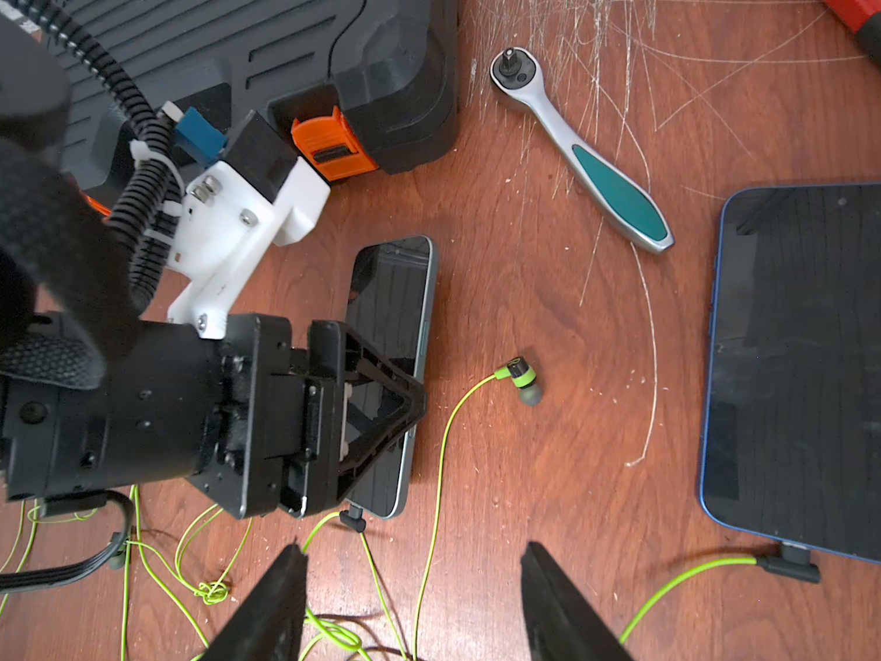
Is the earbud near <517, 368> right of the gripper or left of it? right
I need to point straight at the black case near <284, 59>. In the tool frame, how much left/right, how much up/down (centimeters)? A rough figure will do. 7 cm to the left / 12 cm up
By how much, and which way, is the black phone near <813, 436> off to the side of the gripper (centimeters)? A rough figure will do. 17 cm to the right
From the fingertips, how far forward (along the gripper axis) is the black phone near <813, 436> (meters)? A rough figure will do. 0.07 m
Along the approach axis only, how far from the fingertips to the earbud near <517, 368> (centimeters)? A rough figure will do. 12 cm
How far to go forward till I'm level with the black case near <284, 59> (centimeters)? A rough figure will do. 19 cm
